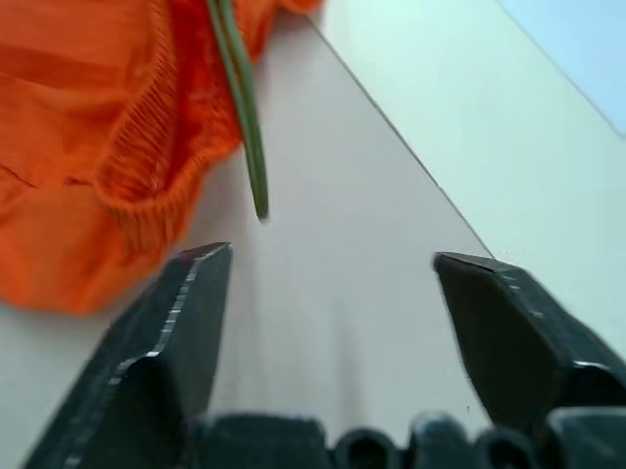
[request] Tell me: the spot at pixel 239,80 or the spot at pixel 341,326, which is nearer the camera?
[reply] spot at pixel 239,80
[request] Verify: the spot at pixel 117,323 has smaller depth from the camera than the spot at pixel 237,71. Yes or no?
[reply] Yes.
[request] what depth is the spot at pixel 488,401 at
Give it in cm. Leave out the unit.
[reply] 7.4
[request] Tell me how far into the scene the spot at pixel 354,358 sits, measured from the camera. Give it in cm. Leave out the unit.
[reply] 17.4
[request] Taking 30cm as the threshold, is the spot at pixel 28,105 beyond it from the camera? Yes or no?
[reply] No.
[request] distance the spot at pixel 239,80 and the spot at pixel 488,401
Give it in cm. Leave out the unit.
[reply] 12.0
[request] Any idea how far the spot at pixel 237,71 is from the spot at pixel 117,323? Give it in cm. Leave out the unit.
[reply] 10.0
